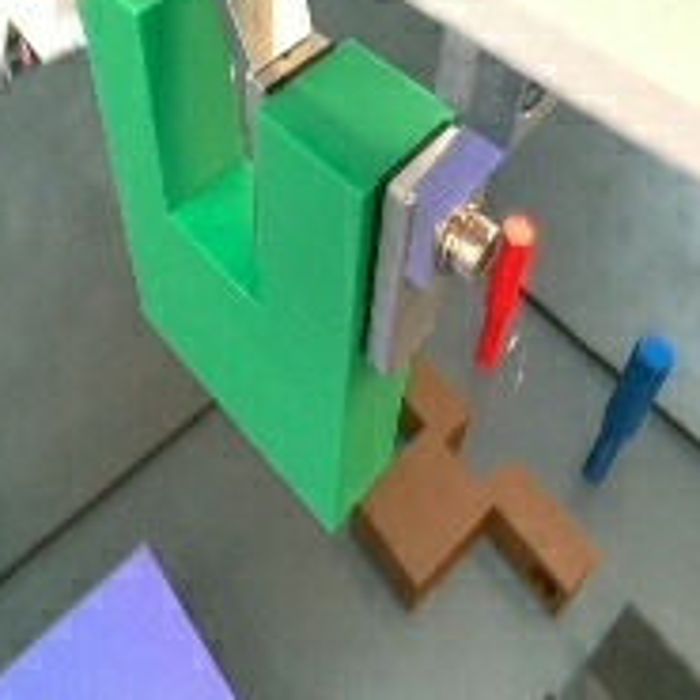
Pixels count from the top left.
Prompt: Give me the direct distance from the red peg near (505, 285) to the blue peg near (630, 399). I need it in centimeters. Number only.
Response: 10.1

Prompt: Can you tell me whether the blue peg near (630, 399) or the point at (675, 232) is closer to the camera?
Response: blue peg near (630, 399)

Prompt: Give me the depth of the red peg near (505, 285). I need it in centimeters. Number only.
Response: 43.4

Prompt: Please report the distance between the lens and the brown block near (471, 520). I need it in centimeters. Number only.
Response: 38.0

